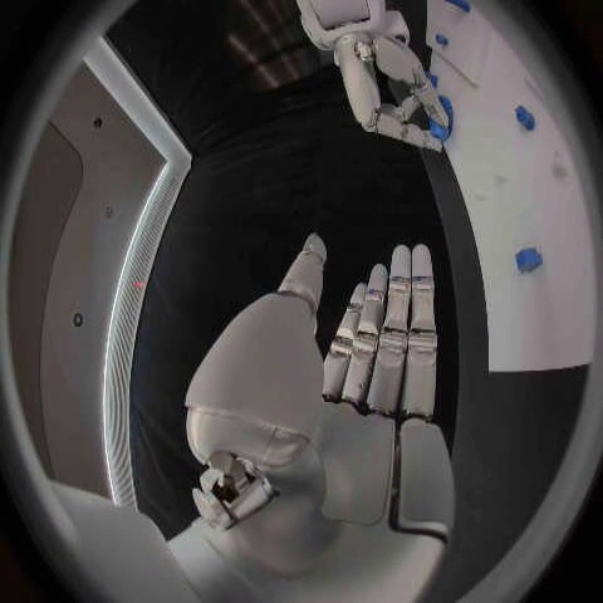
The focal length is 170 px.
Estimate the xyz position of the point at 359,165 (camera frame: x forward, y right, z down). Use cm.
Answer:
(72.5, 28.8, -55.0)

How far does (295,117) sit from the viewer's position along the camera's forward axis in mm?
1026

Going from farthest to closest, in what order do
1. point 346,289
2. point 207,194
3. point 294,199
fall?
point 207,194 > point 294,199 > point 346,289

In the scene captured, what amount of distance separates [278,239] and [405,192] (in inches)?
23.60

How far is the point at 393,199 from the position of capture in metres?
0.625

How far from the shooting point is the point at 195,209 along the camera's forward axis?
40.57 inches

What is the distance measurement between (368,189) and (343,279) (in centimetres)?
38.2

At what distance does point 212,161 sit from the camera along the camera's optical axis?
1184mm

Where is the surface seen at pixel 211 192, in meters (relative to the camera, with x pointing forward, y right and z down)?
(1.021, -0.652, -0.624)

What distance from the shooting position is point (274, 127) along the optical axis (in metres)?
1.056

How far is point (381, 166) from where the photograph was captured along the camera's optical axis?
0.689 meters

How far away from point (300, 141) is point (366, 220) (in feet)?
2.213

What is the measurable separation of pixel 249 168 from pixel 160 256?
2.830 ft

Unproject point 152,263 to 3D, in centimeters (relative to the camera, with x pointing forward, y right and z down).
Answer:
(100.6, -117.1, -24.0)

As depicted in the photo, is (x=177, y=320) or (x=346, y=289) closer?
(x=346, y=289)

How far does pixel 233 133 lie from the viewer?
1.180m

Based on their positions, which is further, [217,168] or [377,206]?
[217,168]

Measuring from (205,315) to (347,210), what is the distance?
760 millimetres

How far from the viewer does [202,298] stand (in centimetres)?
77.4

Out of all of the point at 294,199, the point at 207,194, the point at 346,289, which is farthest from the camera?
the point at 207,194

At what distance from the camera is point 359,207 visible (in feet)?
2.169

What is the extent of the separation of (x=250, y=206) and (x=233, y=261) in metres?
0.276

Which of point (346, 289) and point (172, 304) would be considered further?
point (172, 304)
